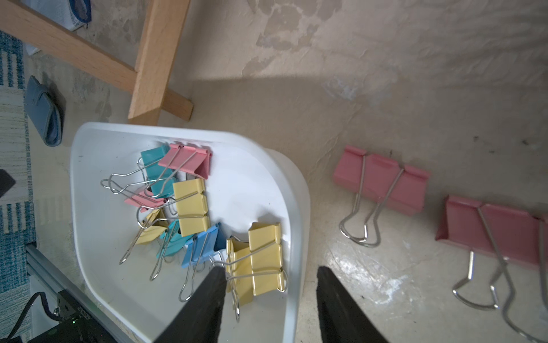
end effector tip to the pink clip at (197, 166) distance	12.3 centimeters
